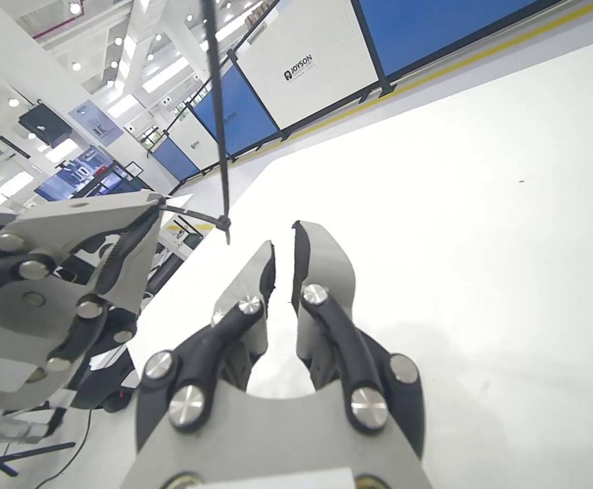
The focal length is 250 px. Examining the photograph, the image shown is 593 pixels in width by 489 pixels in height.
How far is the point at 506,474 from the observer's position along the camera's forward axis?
119 mm

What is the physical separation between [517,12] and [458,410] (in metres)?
2.37

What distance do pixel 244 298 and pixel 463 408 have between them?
0.15 metres

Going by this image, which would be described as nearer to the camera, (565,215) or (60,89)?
(565,215)

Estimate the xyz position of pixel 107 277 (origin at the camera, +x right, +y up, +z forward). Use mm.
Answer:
(-72, -12, 87)

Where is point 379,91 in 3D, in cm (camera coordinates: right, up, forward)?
(76.7, 140.7, 218.4)

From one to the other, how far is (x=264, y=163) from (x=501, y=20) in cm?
214.6

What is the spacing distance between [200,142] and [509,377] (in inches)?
176.37

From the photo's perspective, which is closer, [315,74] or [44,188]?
[315,74]

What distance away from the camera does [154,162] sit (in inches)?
164.97

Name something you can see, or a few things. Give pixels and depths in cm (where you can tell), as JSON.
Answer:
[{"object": "black zip tie", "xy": [218, 110]}, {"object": "white counter", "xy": [471, 232], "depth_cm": 21.1}]

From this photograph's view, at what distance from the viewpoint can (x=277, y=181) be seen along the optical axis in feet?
1.84

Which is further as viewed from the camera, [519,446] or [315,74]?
[315,74]

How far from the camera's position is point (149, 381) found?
0.06 meters

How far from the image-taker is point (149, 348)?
0.38 meters

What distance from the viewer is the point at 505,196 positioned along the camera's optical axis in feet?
0.71

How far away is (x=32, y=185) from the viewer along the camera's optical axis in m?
3.62

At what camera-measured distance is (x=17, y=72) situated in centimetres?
276.0
